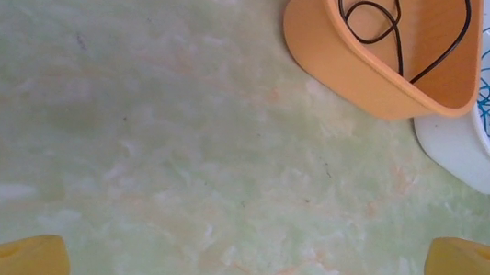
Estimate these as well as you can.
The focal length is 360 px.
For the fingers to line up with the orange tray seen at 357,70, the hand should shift 7.3 cm right.
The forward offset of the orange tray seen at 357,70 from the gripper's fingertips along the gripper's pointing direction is 16.1 cm.
